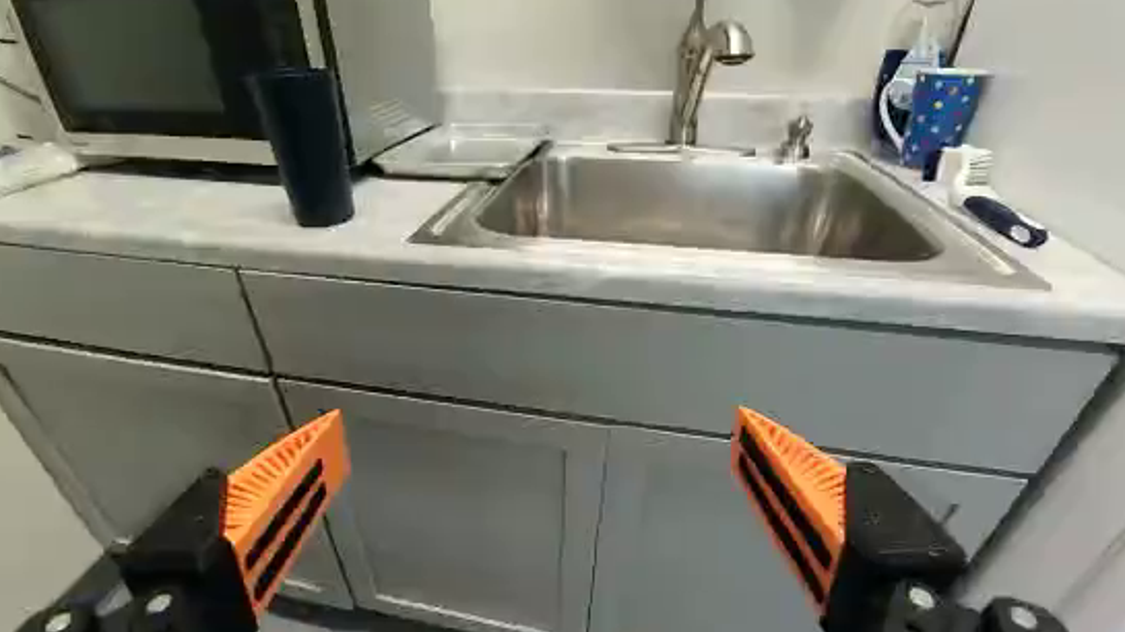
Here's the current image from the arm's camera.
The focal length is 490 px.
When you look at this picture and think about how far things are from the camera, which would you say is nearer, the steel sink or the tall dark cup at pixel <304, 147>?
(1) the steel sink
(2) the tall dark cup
(2)
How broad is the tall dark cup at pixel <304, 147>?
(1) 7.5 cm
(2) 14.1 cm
(1)
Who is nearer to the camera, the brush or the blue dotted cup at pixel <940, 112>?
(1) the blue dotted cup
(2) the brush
(2)
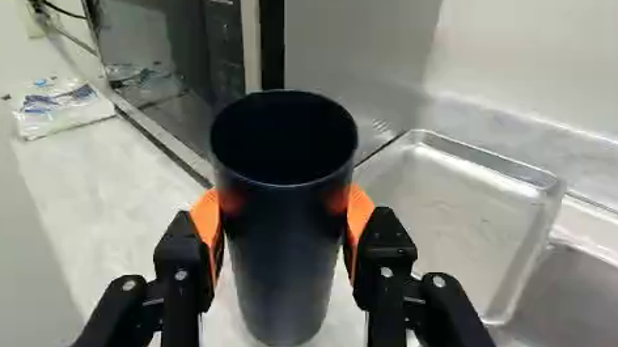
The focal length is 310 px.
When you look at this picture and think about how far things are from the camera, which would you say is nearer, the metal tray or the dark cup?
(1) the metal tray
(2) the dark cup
(2)
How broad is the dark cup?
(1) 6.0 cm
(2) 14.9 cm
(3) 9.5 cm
(1)
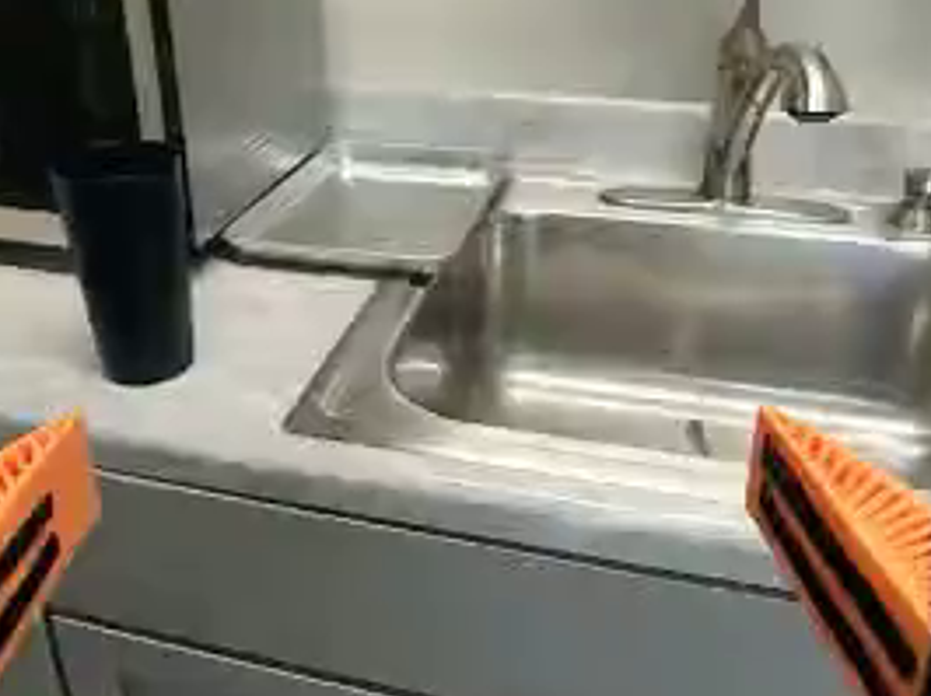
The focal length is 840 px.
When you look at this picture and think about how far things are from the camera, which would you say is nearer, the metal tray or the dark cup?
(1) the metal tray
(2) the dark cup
(2)
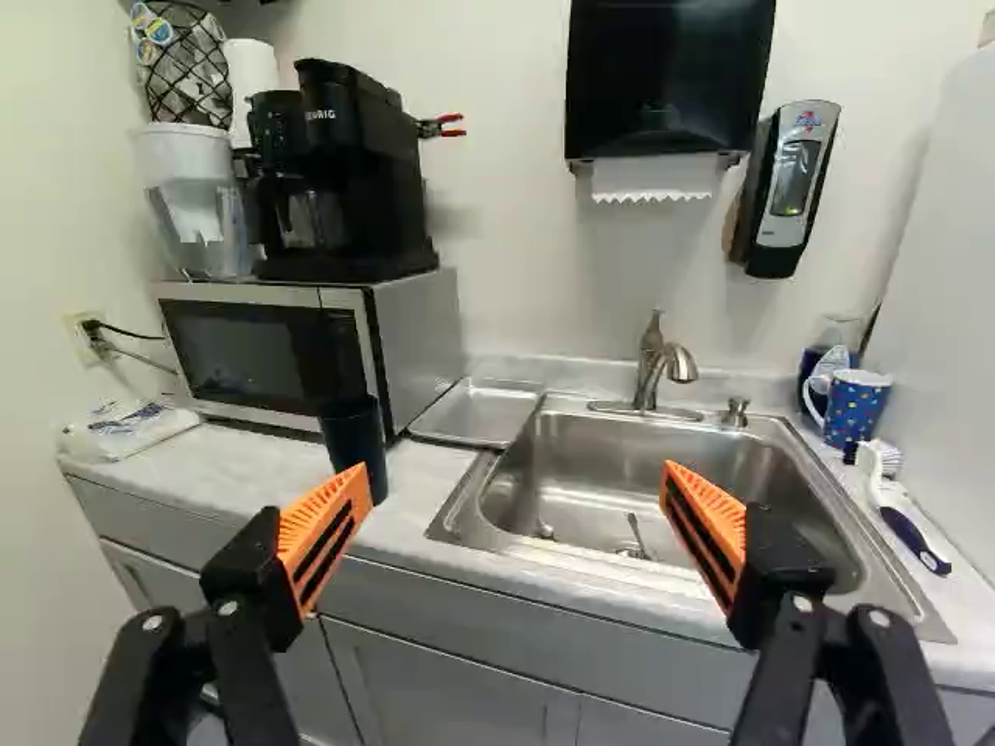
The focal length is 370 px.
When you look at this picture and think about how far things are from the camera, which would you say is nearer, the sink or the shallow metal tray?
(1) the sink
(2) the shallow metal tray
(1)
